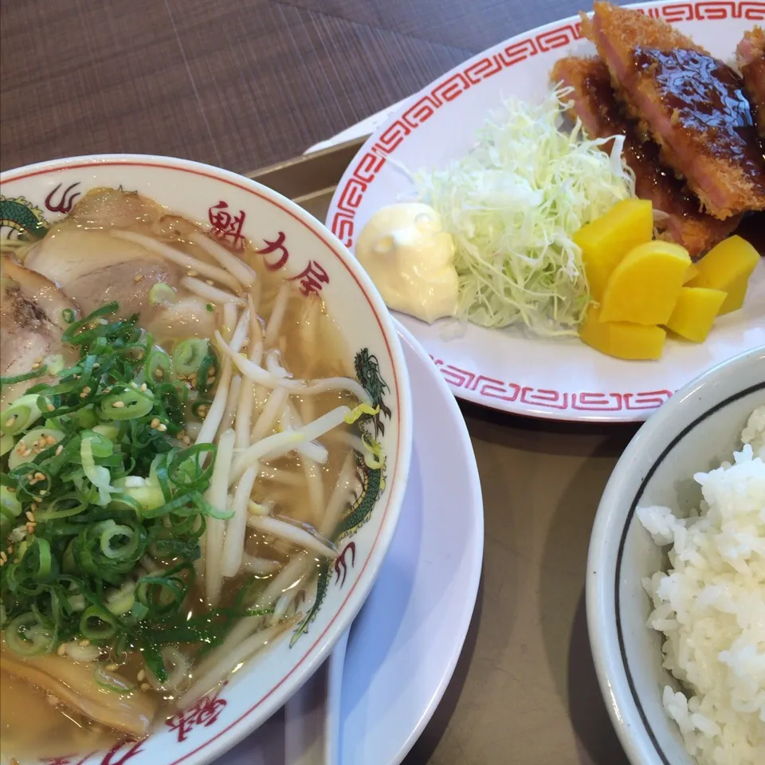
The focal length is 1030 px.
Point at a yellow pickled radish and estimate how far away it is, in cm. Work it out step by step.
Position in the image: (613, 240)
Edges: (587, 282), (644, 199)
Span in the image = √((644 - 587)² + (282 - 199)²) = 101 px
True span ≈ 3.8 cm
Distance from the camera = focal length · true span / span in the image = 1030 · 3.8 / 101 = 38.8 cm
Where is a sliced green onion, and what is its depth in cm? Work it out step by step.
Position in the image: (33, 446)
Edges: (8, 463), (60, 430)
Span in the image = √((60 - 8)² + (463 - 430)²) = 62 px
True span ≈ 1.8 cm
Distance from the camera = focal length · true span / span in the image = 1030 · 1.8 / 62 = 29.9 cm
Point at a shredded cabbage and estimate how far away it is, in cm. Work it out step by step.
Position in the image: (524, 214)
Edges: (505, 324), (551, 92)
Span in the image = √((551 - 505)² + (324 - 92)²) = 237 px
True span ≈ 9.3 cm
Distance from the camera = focal length · true span / span in the image = 1030 · 9.3 / 237 = 40.4 cm
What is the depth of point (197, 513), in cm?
29.6
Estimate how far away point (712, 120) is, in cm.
39.4
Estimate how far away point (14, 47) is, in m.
0.50
